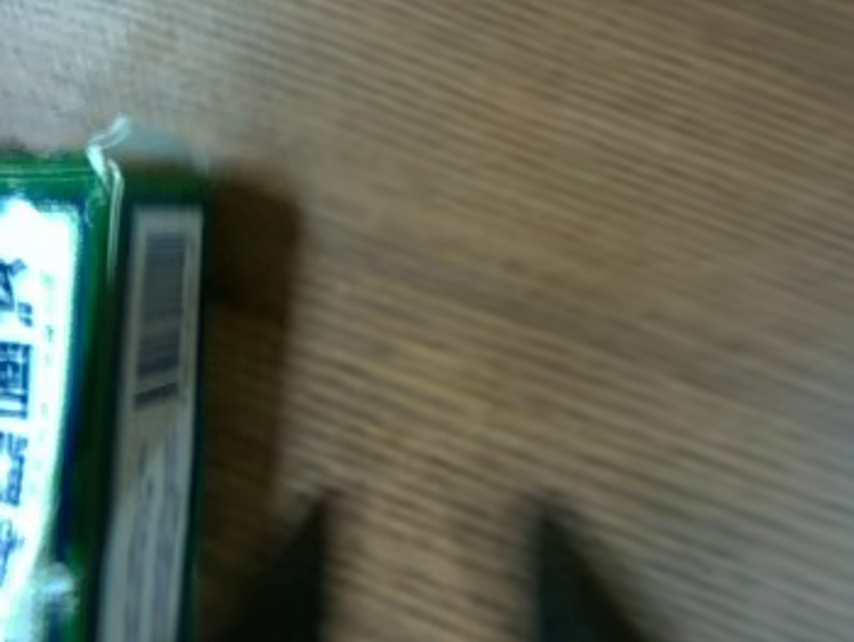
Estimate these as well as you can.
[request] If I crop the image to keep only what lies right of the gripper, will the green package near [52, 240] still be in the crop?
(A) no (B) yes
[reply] A
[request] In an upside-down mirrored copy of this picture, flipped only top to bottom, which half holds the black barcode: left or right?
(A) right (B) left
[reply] B
